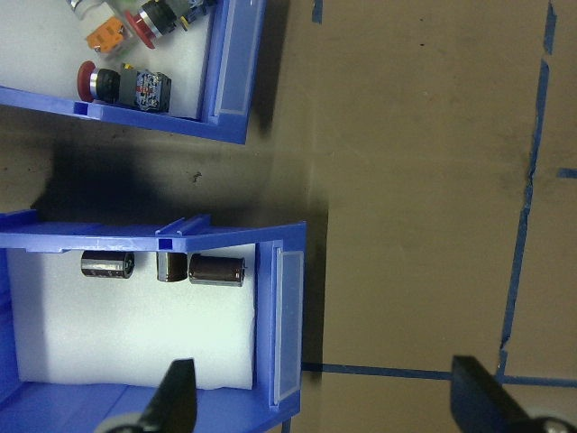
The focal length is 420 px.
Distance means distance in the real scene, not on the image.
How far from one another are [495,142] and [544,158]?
0.181 feet

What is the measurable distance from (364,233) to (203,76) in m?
0.23

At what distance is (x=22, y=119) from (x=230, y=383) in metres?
0.35

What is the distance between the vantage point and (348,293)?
464 mm

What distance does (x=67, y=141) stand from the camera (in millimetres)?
440

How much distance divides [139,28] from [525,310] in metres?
0.49

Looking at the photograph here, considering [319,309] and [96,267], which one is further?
[319,309]

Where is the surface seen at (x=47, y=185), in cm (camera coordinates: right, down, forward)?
(-26.3, -3.3, 44.7)

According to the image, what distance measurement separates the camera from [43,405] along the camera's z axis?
398 mm

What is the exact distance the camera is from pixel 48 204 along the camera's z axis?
0.45 meters

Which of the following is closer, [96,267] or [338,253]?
[96,267]

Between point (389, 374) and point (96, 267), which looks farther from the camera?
point (389, 374)

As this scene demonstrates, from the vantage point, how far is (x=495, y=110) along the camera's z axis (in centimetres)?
43.5

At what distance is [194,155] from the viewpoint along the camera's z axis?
44.3 centimetres

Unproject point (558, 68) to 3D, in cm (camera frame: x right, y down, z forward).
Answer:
(27.4, -15.2, 42.7)

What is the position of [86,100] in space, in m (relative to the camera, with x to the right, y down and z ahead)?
(-0.185, -0.103, 0.373)

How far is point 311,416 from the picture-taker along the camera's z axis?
48.5cm

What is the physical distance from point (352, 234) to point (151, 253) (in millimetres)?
211

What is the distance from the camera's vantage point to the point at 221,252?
0.41 metres

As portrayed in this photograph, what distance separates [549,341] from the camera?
471 mm

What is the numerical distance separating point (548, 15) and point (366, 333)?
37.9 cm
